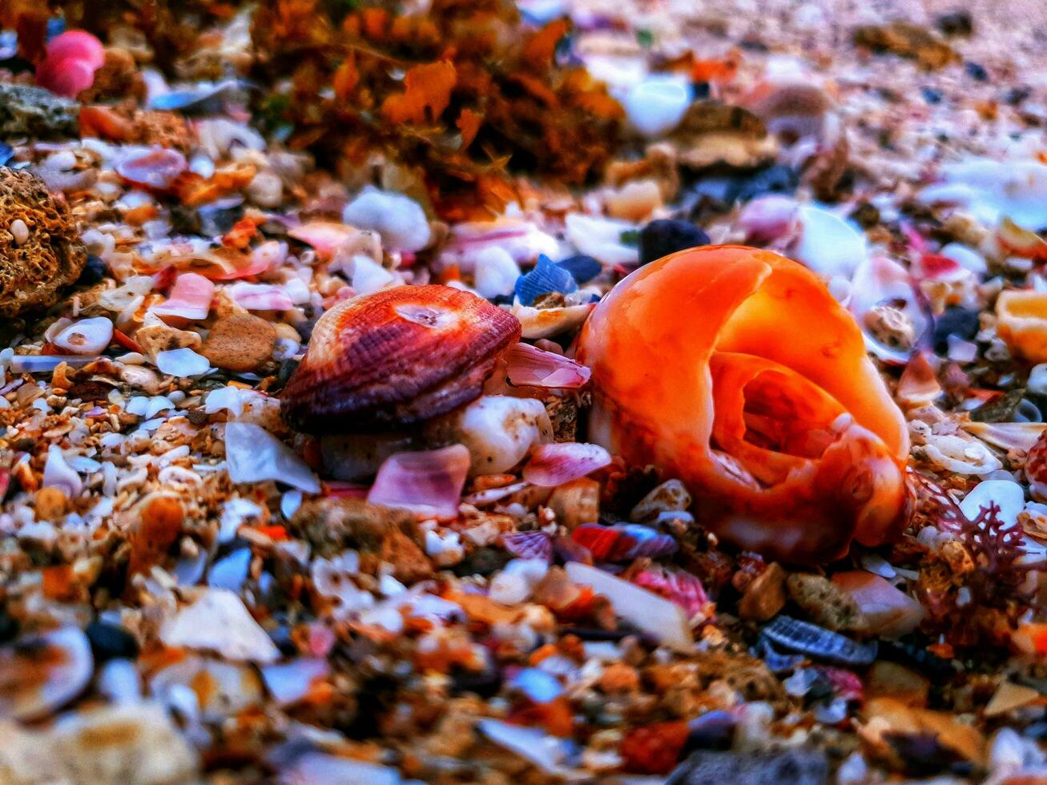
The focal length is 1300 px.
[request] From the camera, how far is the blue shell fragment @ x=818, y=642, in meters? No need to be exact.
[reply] ~0.10 m
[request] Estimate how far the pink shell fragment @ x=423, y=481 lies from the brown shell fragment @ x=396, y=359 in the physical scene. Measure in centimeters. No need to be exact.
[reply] ~1 cm
